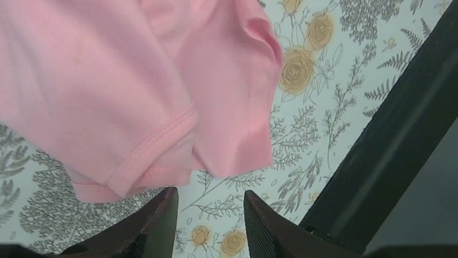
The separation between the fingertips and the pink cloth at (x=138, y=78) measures 81 mm.
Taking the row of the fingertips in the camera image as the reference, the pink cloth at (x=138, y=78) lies above it.
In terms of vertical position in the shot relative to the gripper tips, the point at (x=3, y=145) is further up.
